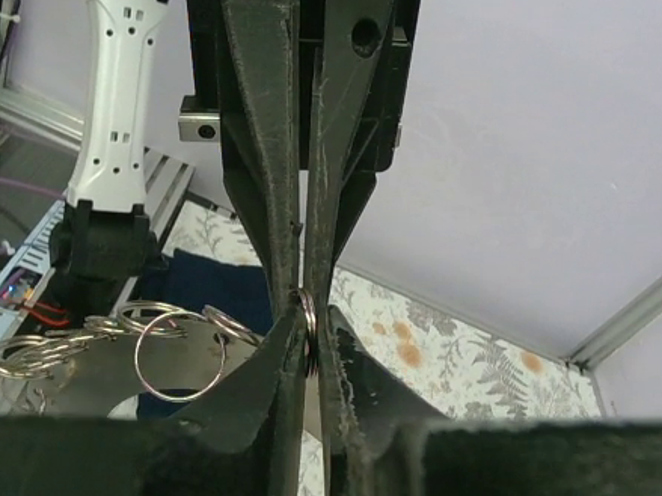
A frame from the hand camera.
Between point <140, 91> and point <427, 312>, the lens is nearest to point <140, 91>.
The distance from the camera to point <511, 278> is 37 inches.
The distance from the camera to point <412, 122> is 31 inches.
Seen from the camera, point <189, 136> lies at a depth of 8 inches.
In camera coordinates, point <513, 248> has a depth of 36 inches.
